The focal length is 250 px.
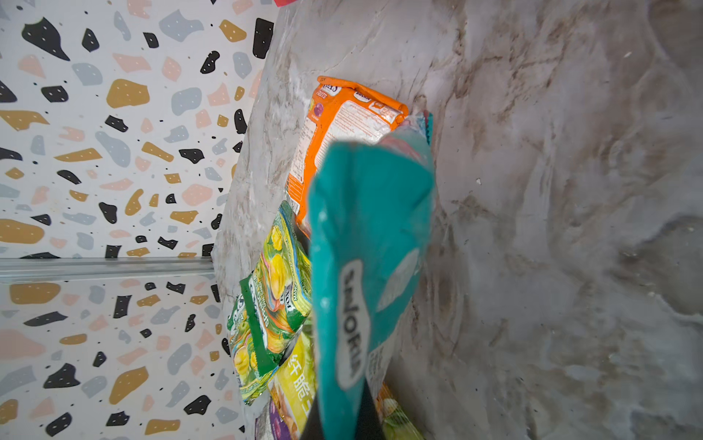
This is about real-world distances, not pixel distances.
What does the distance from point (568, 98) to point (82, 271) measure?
79.9 cm

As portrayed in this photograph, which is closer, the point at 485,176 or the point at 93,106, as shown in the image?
the point at 485,176

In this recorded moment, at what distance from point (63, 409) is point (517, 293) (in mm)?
655

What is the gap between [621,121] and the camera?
110 millimetres

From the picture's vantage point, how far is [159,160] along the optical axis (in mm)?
489

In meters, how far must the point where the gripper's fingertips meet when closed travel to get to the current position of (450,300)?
0.100

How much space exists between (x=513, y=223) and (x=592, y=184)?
0.117ft

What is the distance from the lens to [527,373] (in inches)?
5.19

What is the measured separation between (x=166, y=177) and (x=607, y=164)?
0.644 m

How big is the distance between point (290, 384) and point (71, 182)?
0.539 metres

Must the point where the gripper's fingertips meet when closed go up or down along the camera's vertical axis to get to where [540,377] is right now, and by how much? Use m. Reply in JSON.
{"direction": "down", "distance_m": 0.020}

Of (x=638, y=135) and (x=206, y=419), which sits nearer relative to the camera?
(x=638, y=135)

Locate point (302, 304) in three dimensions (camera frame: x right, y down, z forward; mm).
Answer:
(-46, 71, 255)

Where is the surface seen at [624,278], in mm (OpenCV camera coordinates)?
(122, 19, 108)

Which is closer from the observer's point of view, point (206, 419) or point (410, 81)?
point (410, 81)

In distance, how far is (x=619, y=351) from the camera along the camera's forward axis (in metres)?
0.108

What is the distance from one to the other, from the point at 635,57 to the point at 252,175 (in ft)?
1.523

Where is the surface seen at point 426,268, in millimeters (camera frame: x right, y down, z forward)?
(58, 25, 180)

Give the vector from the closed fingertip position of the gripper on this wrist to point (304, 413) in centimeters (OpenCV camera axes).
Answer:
(-3.5, 9.3, 11.5)

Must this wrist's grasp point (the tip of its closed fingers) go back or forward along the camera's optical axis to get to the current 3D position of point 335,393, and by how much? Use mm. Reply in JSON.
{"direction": "back", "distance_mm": 34}

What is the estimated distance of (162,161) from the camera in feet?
1.616

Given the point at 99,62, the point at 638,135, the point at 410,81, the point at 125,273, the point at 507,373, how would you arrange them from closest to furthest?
1. the point at 638,135
2. the point at 507,373
3. the point at 410,81
4. the point at 99,62
5. the point at 125,273

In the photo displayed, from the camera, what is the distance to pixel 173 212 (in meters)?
0.566

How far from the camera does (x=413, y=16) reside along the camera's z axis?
0.652 ft

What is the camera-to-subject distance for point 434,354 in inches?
6.79

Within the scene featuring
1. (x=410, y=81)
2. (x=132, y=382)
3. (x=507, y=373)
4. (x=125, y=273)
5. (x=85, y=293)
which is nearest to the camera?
(x=507, y=373)

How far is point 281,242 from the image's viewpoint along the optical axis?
304 millimetres
